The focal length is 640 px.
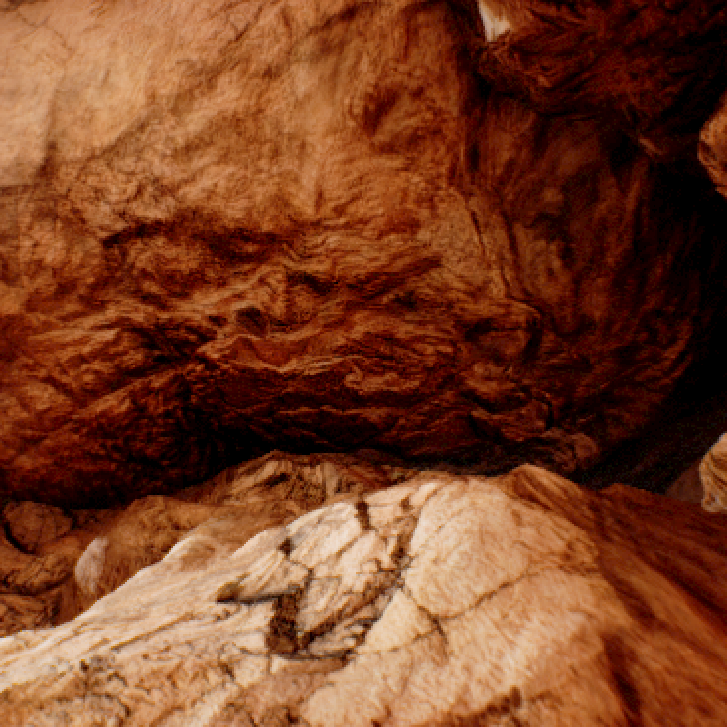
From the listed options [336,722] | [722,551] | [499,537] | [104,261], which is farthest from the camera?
[104,261]

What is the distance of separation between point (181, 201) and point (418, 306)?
6196mm

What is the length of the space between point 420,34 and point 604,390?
34.8 feet

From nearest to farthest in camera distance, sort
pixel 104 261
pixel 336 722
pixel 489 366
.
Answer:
pixel 336 722 < pixel 104 261 < pixel 489 366

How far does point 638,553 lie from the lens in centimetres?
733

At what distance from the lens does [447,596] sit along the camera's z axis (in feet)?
20.6

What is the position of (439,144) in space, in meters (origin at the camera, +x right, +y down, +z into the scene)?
(1.77, -5.21, 14.67)

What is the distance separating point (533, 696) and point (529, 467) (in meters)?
3.29

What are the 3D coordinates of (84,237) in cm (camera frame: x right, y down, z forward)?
(-683, -309, 1461)

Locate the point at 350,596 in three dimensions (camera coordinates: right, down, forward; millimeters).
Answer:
(-170, 2268, 6719)

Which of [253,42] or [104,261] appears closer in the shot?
[253,42]

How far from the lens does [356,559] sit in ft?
23.5

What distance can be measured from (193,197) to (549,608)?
11.1 m

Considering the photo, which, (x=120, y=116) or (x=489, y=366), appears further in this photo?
(x=489, y=366)

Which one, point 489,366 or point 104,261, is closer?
point 104,261

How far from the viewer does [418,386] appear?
1759 cm

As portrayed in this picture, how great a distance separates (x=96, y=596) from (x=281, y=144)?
36.3ft

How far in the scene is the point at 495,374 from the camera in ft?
56.5

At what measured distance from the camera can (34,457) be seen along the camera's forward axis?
18.6 meters

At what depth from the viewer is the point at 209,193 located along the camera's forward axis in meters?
13.7

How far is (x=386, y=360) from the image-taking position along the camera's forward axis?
55.4 ft

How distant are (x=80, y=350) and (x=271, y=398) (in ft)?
17.7

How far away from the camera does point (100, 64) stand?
13.3 m
